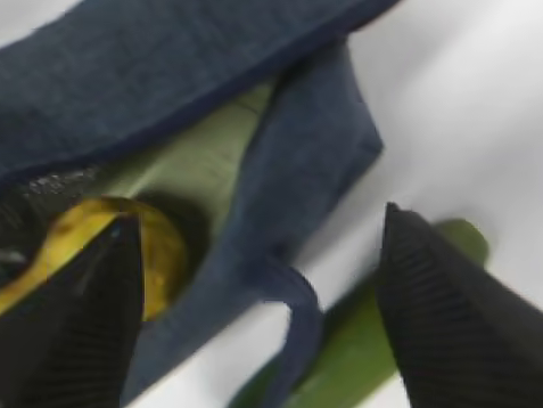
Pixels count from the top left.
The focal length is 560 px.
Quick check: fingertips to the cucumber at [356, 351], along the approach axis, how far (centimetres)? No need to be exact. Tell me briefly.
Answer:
The cucumber at [356, 351]: 10 centimetres.
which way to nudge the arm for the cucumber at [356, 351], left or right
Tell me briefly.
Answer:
Going by the photo, right.
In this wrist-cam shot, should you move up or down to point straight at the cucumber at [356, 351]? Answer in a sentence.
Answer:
Head down to aim at the cucumber at [356, 351].
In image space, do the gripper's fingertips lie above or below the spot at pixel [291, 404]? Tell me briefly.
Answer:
The gripper's fingertips appear above the spot at pixel [291, 404] in the camera image.
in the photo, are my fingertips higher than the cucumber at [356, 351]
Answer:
Yes.
